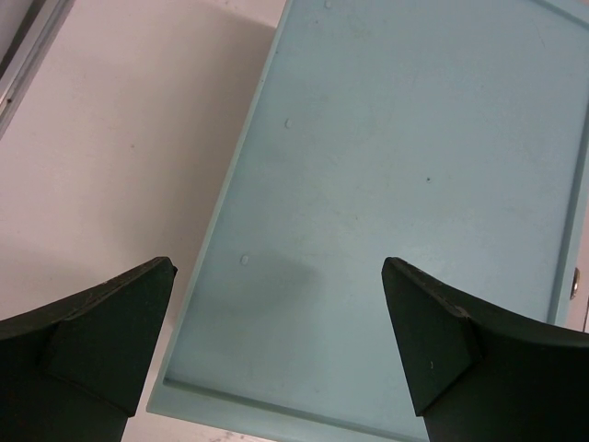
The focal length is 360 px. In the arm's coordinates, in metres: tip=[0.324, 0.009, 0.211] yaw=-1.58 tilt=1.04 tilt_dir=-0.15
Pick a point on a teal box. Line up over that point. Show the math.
Teal box: pixel (396, 184)
Going straight down, the gripper lands at: (267, 267)
Offset right in the image: about 0.077 m
Offset up in the image: about 0.049 m
Image right, in the arm's axes = (cos(yaw), sin(yaw)) = (cos(-1.58), sin(-1.58)) = (-0.009, -1.000)
Image up, in the arm's axes = (-sin(yaw), cos(yaw)) = (1.000, -0.009)
Move = offset right * image right + offset up * image up = 0.077 * (-0.009, -1.000) + 0.049 * (1.000, -0.009) = (0.048, -0.077) m
Target = tip + move = (0.324, 0.009) + (0.048, -0.077) = (0.372, -0.068) m
Distance to move = sqrt(0.048^2 + (-0.077)^2) = 0.091 m
Lined up before moving (within 0.02 m)? 0.091 >= 0.02, so no
